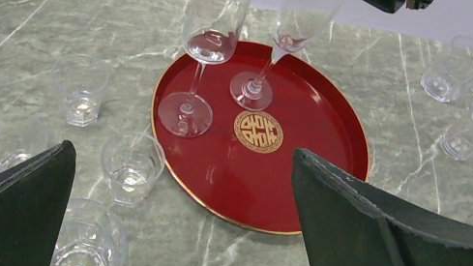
Select left or right: which side of the hand is the gold emblem on in the photo?
(1) right
(2) left
1
with the gripper stationary, does the tray at (x=235, y=167) need to move left to line up with it?
(1) Yes
(2) No
1
